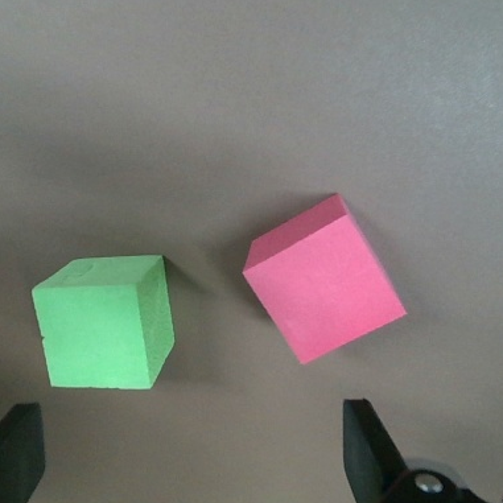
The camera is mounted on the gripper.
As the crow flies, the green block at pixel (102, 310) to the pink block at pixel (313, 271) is 11.2 centimetres.
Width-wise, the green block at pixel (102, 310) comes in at 7.6 centimetres.
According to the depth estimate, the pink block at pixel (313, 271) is 25.3 centimetres from the camera.
